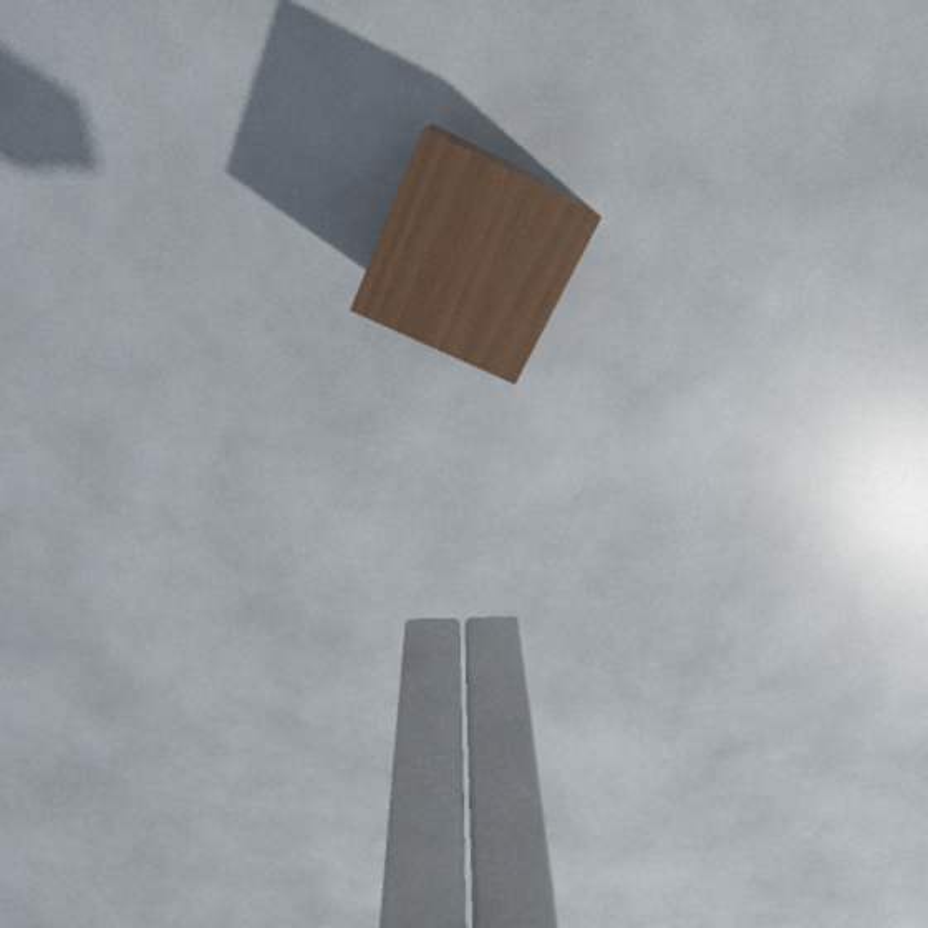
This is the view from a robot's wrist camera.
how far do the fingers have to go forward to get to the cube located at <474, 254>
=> Approx. 101 millimetres.
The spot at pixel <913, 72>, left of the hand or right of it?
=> Easy: right.
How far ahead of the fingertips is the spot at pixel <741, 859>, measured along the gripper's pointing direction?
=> Around 148 millimetres forward.
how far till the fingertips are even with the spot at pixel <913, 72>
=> Around 155 millimetres to go.
